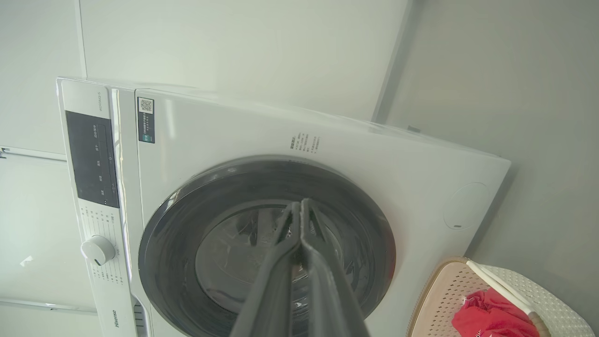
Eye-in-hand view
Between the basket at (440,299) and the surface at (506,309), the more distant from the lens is the basket at (440,299).
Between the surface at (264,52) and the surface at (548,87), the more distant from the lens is the surface at (264,52).
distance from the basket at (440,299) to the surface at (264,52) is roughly 844 mm
